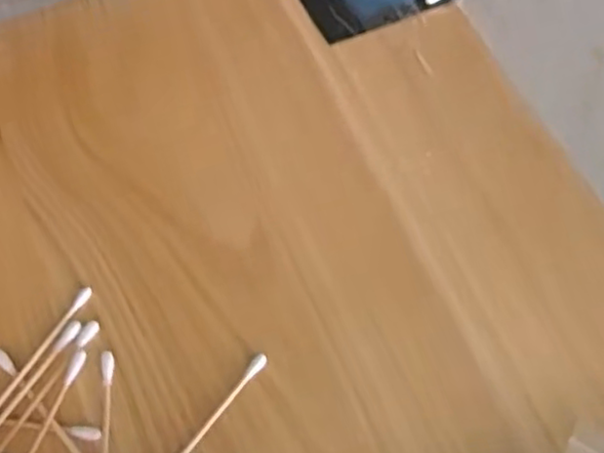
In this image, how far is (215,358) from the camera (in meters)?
0.253

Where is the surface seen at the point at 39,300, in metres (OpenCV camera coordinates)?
(-0.108, 0.030, 0.251)

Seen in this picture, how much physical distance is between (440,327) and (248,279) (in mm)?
77

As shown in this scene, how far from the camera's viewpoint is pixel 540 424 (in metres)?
0.259

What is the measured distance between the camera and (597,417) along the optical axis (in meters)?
0.262

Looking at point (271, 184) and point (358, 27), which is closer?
point (271, 184)

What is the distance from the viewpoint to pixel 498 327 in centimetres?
27.4

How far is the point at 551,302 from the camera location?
0.279 m

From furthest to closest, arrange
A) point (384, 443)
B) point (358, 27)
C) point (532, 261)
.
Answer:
point (358, 27), point (532, 261), point (384, 443)

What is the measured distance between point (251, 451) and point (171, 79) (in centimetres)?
17.1

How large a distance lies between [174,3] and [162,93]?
0.052 meters

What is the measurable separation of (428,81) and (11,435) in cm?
23.5

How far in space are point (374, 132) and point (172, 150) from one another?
9.0 cm

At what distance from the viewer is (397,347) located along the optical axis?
0.264m

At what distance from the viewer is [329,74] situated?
0.311 metres

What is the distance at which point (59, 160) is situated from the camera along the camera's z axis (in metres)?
0.278

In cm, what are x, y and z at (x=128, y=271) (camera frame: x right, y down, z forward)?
(-7.3, 1.9, 26.2)

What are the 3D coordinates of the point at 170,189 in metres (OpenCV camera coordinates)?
(-0.059, -0.016, 0.279)

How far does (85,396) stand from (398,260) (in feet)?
0.450

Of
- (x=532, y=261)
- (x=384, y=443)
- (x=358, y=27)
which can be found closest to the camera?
(x=384, y=443)

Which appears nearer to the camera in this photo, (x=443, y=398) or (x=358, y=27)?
(x=443, y=398)

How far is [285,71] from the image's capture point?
1.016 feet
